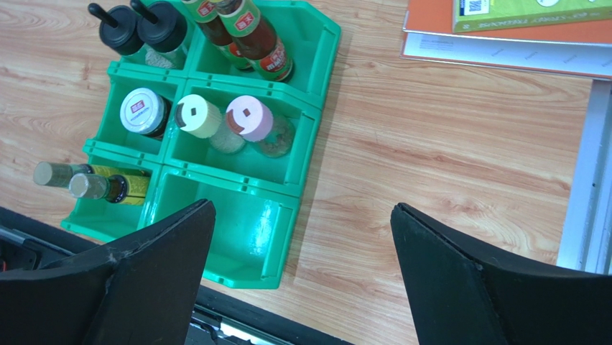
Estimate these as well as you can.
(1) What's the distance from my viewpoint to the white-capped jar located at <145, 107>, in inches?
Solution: 15.9 inches
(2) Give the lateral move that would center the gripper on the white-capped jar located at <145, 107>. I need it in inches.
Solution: 8.1 inches to the left
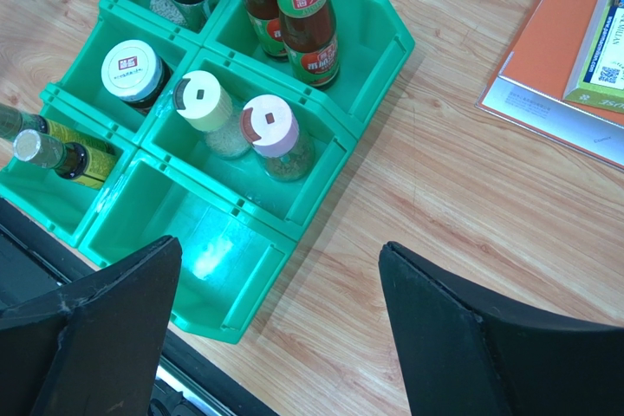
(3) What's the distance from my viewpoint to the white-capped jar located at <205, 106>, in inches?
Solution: 13.1 inches
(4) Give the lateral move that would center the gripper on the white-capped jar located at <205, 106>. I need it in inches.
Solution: 2.6 inches to the left
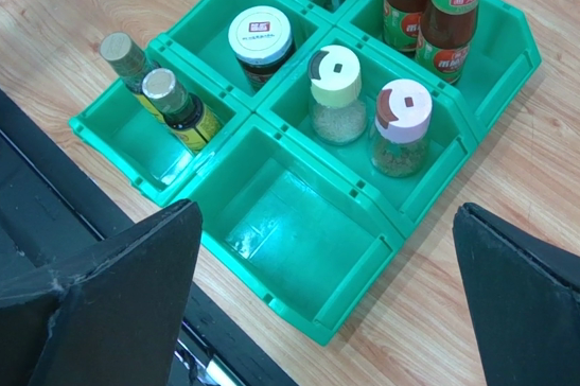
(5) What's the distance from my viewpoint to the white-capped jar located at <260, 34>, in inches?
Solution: 17.2 inches
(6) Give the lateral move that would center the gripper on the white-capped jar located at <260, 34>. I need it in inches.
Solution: 2.6 inches to the left
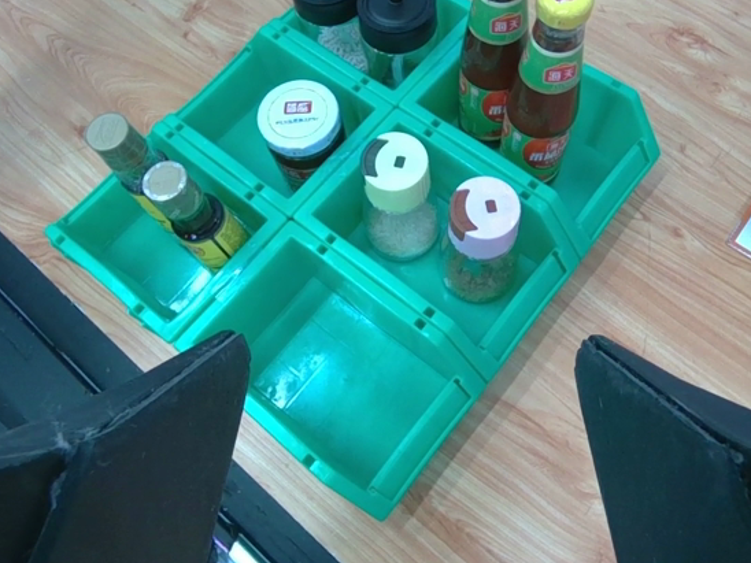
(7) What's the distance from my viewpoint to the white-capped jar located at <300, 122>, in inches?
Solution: 17.0 inches
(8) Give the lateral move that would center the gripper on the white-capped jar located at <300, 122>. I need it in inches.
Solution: 3.3 inches to the left
